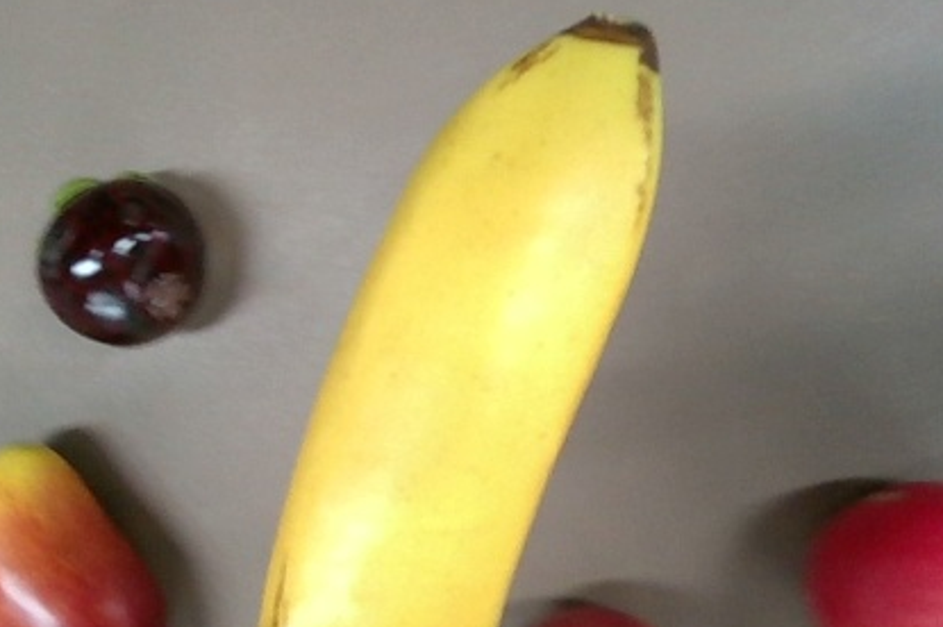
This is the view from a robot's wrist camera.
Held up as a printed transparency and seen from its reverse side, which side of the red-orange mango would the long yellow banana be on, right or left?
left
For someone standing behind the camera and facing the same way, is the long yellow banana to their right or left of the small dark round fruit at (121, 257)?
right
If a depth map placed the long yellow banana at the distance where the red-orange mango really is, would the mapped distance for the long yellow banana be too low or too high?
too high
